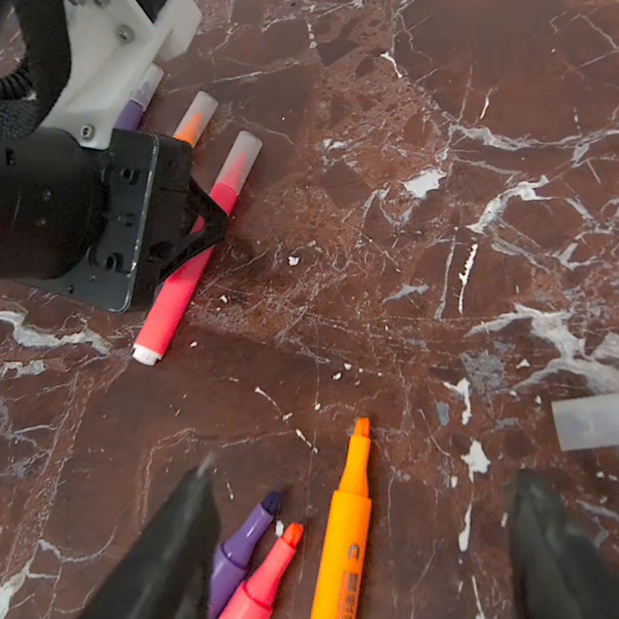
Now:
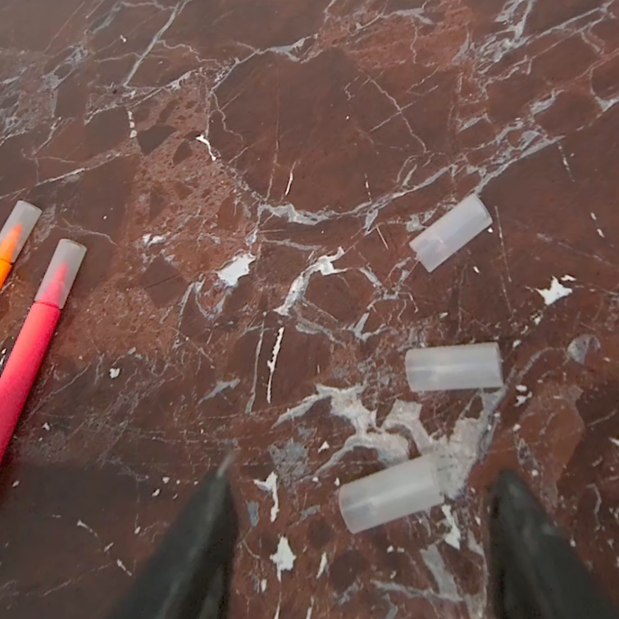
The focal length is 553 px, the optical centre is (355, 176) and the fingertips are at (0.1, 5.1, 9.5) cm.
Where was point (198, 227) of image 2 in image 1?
[383, 138]
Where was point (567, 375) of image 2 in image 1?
out of view
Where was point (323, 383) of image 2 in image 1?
[522, 303]
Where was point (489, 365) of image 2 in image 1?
out of view
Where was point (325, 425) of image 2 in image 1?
[524, 344]
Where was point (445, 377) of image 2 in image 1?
out of view
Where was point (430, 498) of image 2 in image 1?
out of view
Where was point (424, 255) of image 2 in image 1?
out of view
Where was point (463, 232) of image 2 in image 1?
out of view
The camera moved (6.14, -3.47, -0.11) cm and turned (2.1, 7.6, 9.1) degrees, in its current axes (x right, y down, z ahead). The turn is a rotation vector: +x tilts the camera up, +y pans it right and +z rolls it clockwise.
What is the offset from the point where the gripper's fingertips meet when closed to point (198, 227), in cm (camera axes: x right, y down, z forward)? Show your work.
In image 1: (383, 138)
Lens distortion: small
Without the rotation = (383, 138) rotated by (-2.1, -7.6, -9.1) degrees = (305, 160)
Shift in x = 305 − 198 = 107 px
Pixels from centre = 305 − 355 = -50 px
Depth = (focal length × move right − pixels from centre × move ahead) / shift = (553 × 6.14 − (-50) × (-0.11)) / 107 = (3395.42 − 5.5) / 107 = 3389.92 / 107 = 31.7 cm
Right of the camera ≈ -9.0 cm
Down from the camera ≈ 2.7 cm
Offset = (right, down, depth) − fingertips = (-9.0, 2.7, 31.7) − (0.1, 5.1, 9.5) = (-9.1, -2.4, 22.2) cm
Would closing now pinch that exact spot? no
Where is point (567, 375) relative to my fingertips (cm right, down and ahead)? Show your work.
In image 1: out of view, so can't triangulate
Depth ≈ 20.8 cm
Right of the camera ≈ 8.0 cm
Down from the camera ≈ 7.0 cm
Offset = (right, down, depth) − fingertips = (8.0, 7.0, 20.8) − (0.1, 5.1, 9.5) = (7.9, 1.9, 11.3) cm
Would closing now pinch that exact spot? no
